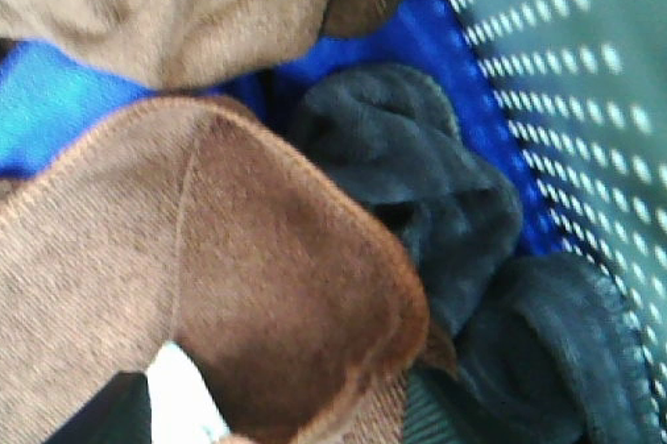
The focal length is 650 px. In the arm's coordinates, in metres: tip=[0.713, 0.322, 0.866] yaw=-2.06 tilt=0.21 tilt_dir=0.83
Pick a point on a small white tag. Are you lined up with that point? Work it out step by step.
Small white tag: at (187, 423)
Where the gripper would land: (300, 339)
Offset right in the image: about -0.025 m
Offset up in the image: about -0.020 m
Image right, in the arm's axes = (cos(yaw), sin(yaw)) = (cos(-2.06), sin(-2.06)) = (-0.470, -0.883)
Image up, in the arm's axes = (-sin(yaw), cos(yaw)) = (0.883, -0.470)
Move = offset right * image right + offset up * image up = -0.025 * (-0.470, -0.883) + (-0.020) * (0.883, -0.470) = (-0.006, 0.031) m
Target = tip + move = (0.713, 0.322) + (-0.006, 0.031) = (0.707, 0.353) m
Distance to move = sqrt((-0.006)^2 + 0.031^2) = 0.032 m
Lined up (within 0.02 m)? 0.032 >= 0.02, so no
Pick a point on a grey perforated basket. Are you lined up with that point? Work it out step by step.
Grey perforated basket: at (585, 44)
Where the gripper would land: (300, 339)
Offset right in the image: about 0.046 m
Offset up in the image: about 0.067 m
Image right, in the arm's axes = (cos(yaw), sin(yaw)) = (cos(-2.06), sin(-2.06)) = (-0.470, -0.883)
Image up, in the arm's axes = (-sin(yaw), cos(yaw)) = (0.883, -0.470)
Move = offset right * image right + offset up * image up = 0.046 * (-0.470, -0.883) + 0.067 * (0.883, -0.470) = (0.038, -0.072) m
Target = tip + move = (0.713, 0.322) + (0.038, -0.072) = (0.751, 0.250) m
Distance to move = sqrt(0.038^2 + (-0.072)^2) = 0.081 m
Lined up (within 0.02 m)? 0.081 >= 0.02, so no
